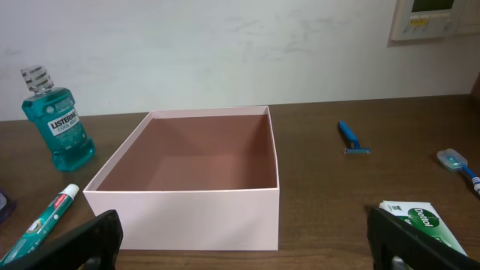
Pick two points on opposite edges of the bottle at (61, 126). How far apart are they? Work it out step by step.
Physical size ≈ 17.8 cm
Edge pixels: (28, 67), (82, 164)
Apparent size = √((82 − 28)² + (164 − 67)²) = 111 px
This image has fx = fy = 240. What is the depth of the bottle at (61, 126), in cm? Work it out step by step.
Distance from the camera = focal length × physical size / apparent size = 240 × 17.8 / 111 = 38.5 cm
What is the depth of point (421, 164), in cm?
37.8
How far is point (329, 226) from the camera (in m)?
0.290
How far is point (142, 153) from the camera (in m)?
0.362
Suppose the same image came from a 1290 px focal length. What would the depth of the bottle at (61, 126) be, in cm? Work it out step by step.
Distance from the camera = focal length × physical size / apparent size = 1290 × 17.8 / 111 = 206.9 cm
